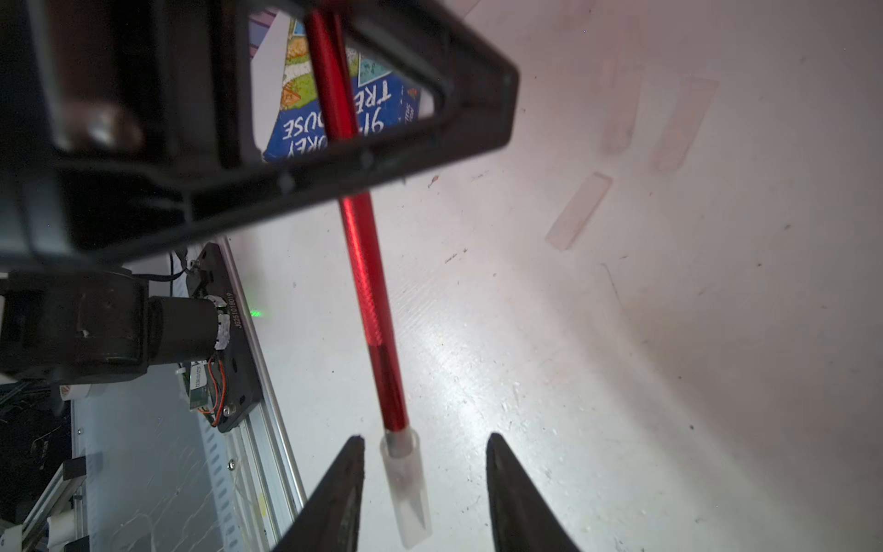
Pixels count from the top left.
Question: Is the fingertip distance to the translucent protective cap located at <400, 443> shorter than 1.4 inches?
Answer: yep

